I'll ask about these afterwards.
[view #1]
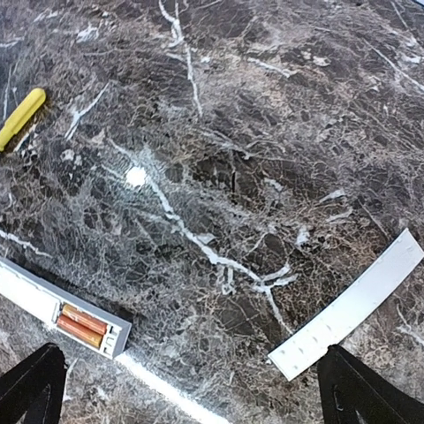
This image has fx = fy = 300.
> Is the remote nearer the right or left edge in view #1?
left
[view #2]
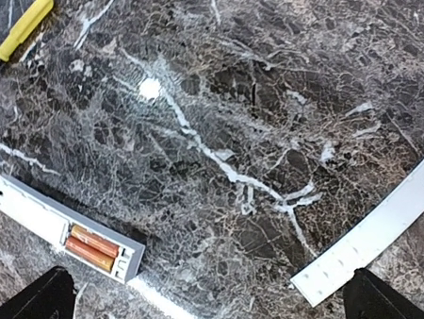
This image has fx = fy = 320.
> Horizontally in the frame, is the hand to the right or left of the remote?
right
